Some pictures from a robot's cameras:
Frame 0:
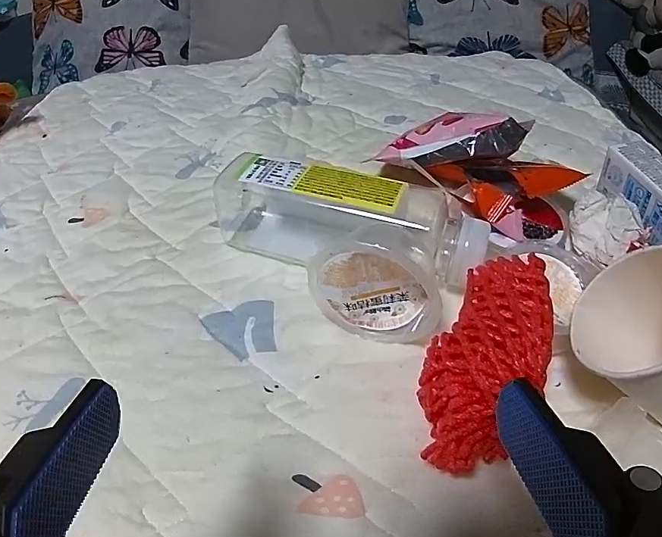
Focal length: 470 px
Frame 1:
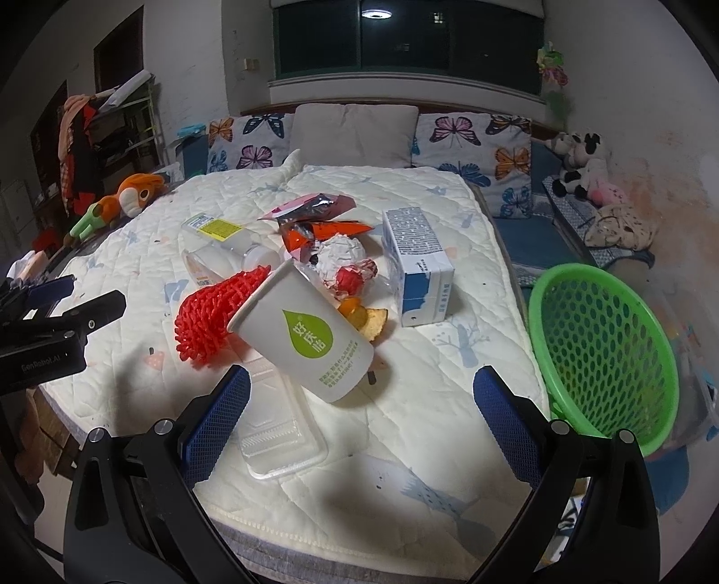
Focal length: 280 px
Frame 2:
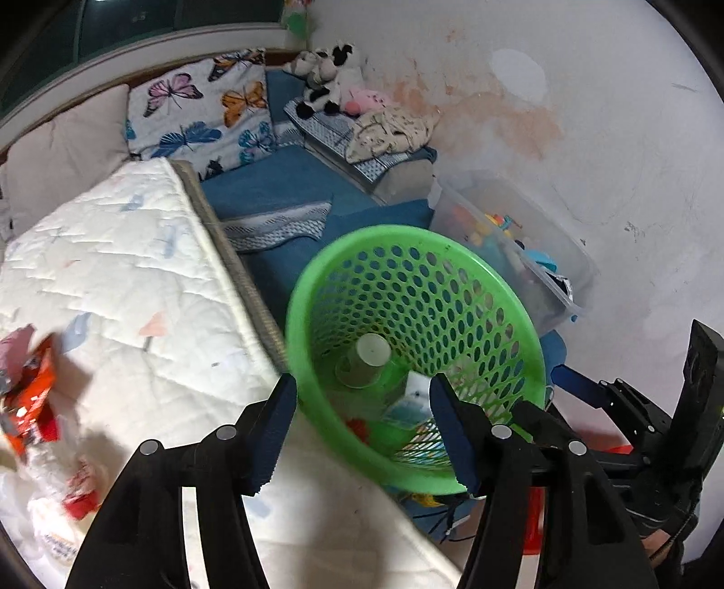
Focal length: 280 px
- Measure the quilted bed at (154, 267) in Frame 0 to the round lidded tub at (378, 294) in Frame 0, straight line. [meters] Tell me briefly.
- Best guess: 0.156 m.
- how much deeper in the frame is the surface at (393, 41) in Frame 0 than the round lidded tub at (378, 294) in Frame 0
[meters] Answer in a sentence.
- It's 0.856 m farther away.
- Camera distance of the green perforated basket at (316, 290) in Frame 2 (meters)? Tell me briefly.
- Roughly 0.233 m.
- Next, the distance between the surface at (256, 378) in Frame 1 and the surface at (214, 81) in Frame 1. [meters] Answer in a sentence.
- I'd say 1.839 m.
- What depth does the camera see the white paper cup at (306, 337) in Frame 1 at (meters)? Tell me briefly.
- About 0.153 m.
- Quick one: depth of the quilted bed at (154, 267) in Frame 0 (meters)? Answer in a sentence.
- It's roughly 0.297 m from the lens.
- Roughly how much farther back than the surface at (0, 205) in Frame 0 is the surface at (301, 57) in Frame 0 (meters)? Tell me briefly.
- 0.206 m farther.
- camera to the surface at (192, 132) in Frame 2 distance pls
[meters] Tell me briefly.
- 0.685 m.
